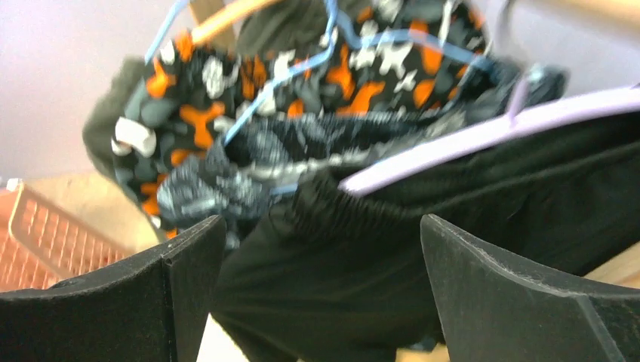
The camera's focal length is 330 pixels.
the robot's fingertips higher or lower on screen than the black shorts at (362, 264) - Higher
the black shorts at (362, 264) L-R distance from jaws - Right 0.02 m
